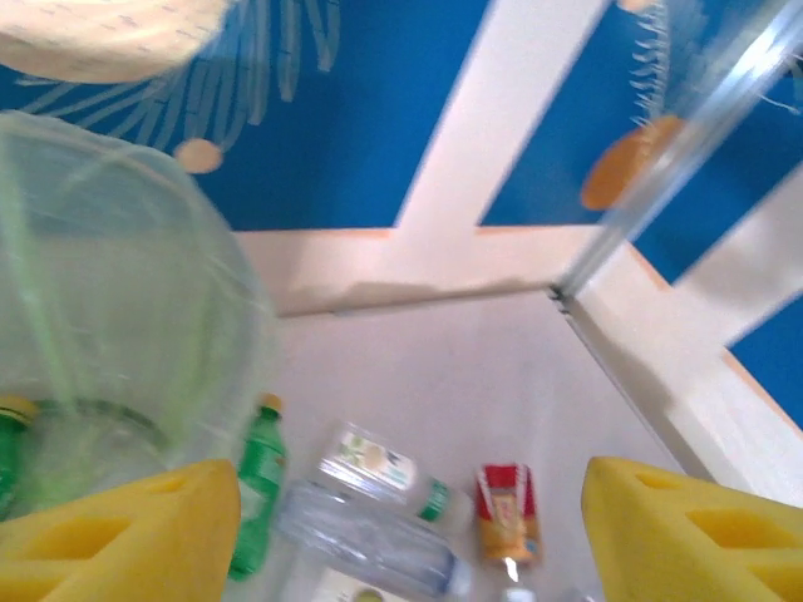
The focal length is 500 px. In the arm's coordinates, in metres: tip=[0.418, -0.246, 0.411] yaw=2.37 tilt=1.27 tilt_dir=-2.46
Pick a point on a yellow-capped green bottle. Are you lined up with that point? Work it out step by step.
Yellow-capped green bottle: at (10, 439)
Going straight down, the gripper lands: below the picture
Error right in the picture ≈ -0.209 m
Error up in the picture ≈ 0.159 m
Picture right, in the arm's axes = (cos(yaw), sin(yaw)) = (cos(2.37), sin(2.37)) = (-0.717, 0.697)
Picture up, in the arm's axes = (-sin(yaw), cos(yaw)) = (-0.697, -0.717)
Move = error right × picture right + error up × picture up = -0.209 × (-0.717, 0.697) + 0.159 × (-0.697, -0.717) = (0.039, -0.260) m
New position = tip + move = (0.418, -0.246) + (0.039, -0.260) = (0.457, -0.506) m
Distance to move = √(0.039² + (-0.260)²) = 0.263 m
Lined up (within 0.02 m)? 0.263 ≥ 0.02, so no
